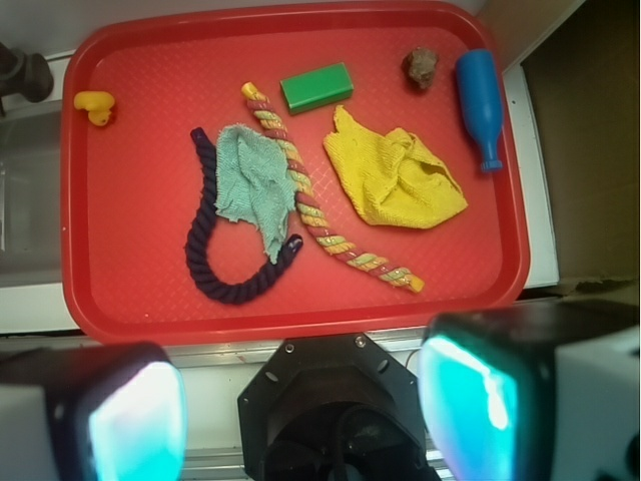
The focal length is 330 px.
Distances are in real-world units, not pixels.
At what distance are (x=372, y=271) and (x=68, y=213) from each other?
10.49 inches

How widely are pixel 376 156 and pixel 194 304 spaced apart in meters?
0.201

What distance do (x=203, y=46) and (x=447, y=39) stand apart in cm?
23.6

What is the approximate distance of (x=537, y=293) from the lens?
29.6cm

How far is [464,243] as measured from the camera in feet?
0.957

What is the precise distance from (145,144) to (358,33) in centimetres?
22.6

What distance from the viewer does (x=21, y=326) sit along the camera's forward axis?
0.948 feet

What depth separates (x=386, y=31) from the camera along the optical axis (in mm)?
308

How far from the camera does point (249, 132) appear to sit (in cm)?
26.1

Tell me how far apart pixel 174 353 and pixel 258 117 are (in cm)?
21.8

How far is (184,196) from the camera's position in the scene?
29.2 cm

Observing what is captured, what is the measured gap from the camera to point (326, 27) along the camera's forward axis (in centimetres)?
30.6

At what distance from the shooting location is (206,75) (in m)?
0.302

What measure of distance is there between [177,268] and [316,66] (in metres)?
0.224

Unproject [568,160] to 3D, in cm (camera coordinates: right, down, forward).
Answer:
(23.4, -7.5, 27.5)

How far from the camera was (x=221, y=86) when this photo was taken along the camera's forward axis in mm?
301

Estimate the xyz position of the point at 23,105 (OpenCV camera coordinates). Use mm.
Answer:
(-282, -140, 303)

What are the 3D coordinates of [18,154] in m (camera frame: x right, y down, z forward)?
(-0.281, -0.089, 0.299)
